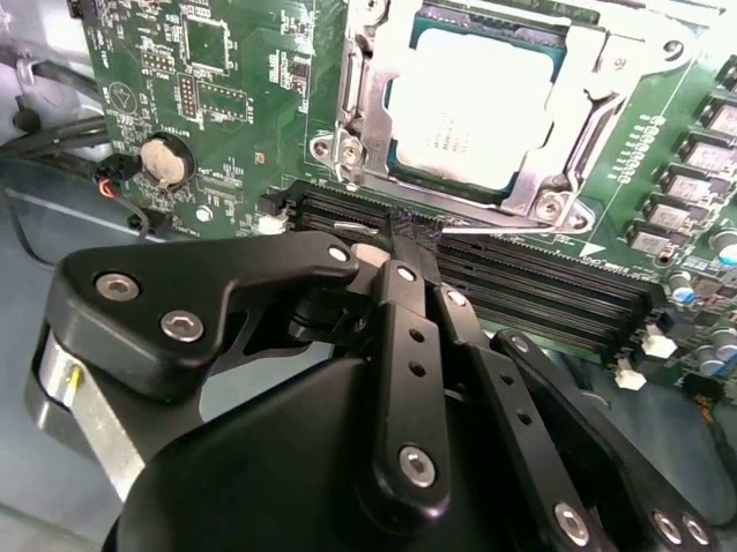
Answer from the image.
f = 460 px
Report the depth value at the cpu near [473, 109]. 0.136 m
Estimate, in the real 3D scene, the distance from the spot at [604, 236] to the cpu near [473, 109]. 0.065 m
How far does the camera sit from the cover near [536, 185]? 0.146 m
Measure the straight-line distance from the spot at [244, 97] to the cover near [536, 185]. 0.106 m
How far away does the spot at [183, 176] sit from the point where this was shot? 0.188 m
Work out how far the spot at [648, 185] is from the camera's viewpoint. 0.143 m
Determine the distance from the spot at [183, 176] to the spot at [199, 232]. 0.033 m
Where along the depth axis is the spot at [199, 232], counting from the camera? 0.214 m
